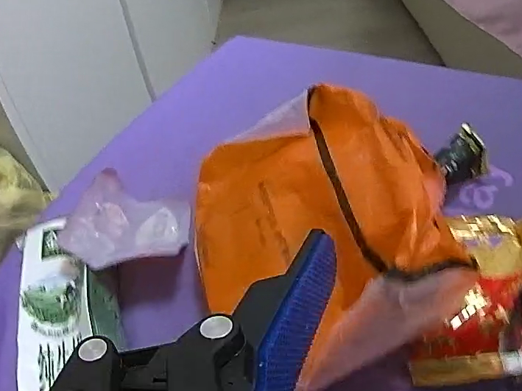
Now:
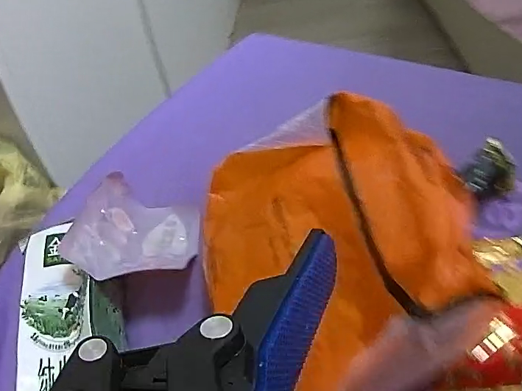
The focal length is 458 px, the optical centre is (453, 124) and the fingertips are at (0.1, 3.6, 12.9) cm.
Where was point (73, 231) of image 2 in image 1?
[70, 225]
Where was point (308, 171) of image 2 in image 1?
[291, 158]
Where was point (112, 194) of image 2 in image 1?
[106, 189]
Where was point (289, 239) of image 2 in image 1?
[275, 220]
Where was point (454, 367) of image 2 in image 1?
[431, 334]
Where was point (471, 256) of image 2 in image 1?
[445, 230]
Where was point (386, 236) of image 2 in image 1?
[364, 211]
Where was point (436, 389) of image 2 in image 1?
[415, 358]
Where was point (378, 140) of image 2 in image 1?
[355, 125]
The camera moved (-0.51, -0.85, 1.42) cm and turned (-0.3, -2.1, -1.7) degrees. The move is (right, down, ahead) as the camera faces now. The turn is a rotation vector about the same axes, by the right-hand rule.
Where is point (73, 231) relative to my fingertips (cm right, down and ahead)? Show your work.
Same point in image 1: (70, 225)
Lens distortion: too large to triangulate
Depth by eye ≈ 17.7 cm
Right of the camera ≈ -20.3 cm
Down from the camera ≈ 5.8 cm
From the fingertips = (right, down, depth) - fingertips = (-20.3, 5.8, 17.7) - (0.1, 3.6, 12.9) = (-20.4, 2.2, 4.8) cm
Between the fingers? no
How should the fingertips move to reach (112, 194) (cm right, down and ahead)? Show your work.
Same point in image 1: (106, 189)
Lens distortion: too large to triangulate
Depth by eye ≈ 20.2 cm
Right of the camera ≈ -19.1 cm
Down from the camera ≈ 3.9 cm
From the fingertips = (right, down, depth) - fingertips = (-19.1, 3.9, 20.2) - (0.1, 3.6, 12.9) = (-19.2, 0.3, 7.3) cm
Between the fingers? no
